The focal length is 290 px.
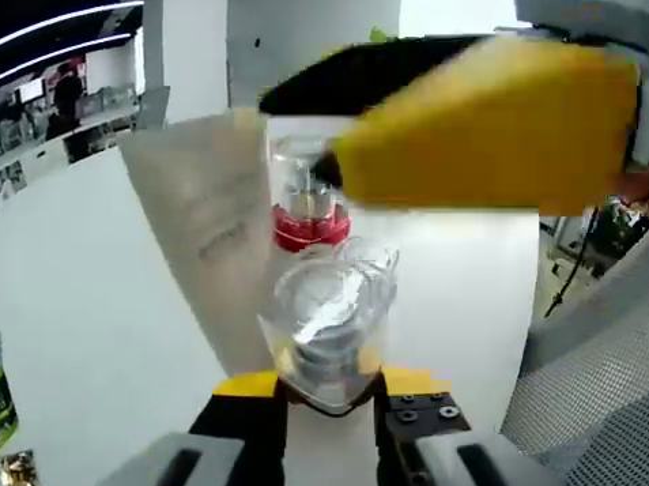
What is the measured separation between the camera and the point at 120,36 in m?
3.17

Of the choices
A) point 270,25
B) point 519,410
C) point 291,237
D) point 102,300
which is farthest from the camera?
point 270,25

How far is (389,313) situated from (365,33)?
2.71 m

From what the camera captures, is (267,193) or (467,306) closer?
(267,193)

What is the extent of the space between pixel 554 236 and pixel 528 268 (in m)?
2.12

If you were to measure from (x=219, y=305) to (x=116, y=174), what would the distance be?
0.66 meters

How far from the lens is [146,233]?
1.147 ft

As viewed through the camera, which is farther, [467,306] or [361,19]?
[361,19]

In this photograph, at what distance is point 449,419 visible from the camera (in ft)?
0.21

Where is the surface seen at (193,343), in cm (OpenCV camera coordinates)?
(-11.3, 8.7, 22.0)

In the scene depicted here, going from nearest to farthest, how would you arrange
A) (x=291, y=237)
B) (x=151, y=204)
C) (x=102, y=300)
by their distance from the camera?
(x=151, y=204) < (x=291, y=237) < (x=102, y=300)

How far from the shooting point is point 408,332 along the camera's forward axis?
0.790ft

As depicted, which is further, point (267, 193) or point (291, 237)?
point (291, 237)

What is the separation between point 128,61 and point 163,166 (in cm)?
579.1

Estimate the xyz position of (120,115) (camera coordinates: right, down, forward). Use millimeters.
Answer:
(-1760, -1091, 1827)

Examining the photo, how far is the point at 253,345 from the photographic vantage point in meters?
0.13

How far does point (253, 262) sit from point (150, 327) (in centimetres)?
18.7

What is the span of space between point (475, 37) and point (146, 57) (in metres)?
3.36

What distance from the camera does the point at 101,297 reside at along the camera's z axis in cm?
24.6

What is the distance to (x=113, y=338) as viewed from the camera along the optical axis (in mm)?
208

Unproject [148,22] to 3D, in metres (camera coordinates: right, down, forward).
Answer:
(-1.798, -2.233, 1.848)

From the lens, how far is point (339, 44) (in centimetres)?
228.1

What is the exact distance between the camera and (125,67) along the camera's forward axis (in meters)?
3.47
